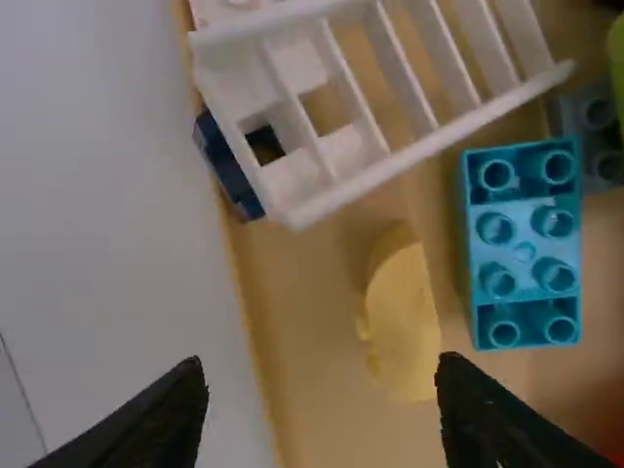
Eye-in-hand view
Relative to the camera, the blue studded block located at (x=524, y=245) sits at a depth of 11.9 cm.
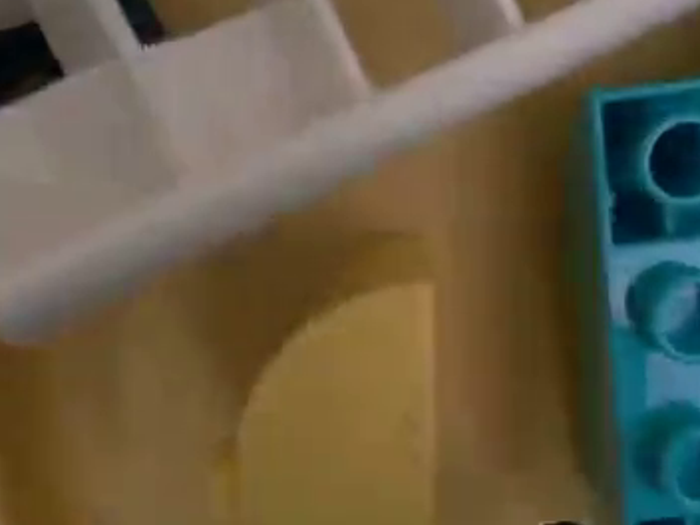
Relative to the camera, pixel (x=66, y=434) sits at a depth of 11.5 cm.
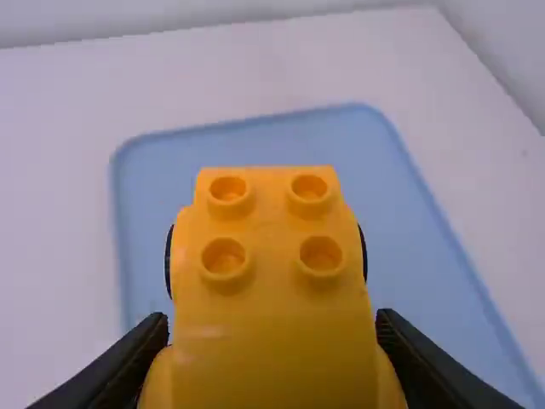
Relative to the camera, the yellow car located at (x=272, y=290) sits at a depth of 6.3 cm.
